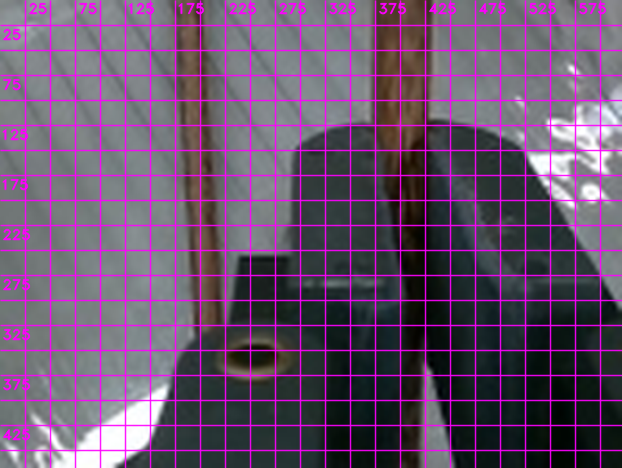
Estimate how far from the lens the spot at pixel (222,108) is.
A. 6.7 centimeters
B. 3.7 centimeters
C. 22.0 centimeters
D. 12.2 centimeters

C. 22.0 centimeters

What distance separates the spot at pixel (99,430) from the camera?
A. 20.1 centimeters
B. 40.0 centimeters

A. 20.1 centimeters

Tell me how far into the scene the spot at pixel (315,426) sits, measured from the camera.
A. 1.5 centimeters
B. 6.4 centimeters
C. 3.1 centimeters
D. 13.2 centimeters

B. 6.4 centimeters

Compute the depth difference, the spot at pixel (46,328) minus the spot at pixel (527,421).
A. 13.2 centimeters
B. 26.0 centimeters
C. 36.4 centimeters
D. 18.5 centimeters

A. 13.2 centimeters

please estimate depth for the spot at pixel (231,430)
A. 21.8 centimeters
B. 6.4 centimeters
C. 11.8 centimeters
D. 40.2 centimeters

B. 6.4 centimeters

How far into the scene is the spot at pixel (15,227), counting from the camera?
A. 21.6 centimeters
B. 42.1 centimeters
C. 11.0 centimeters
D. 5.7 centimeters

A. 21.6 centimeters

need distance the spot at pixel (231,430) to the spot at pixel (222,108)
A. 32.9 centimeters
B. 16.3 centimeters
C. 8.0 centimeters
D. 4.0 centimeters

B. 16.3 centimeters

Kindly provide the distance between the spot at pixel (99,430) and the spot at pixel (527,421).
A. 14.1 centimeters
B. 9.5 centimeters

A. 14.1 centimeters

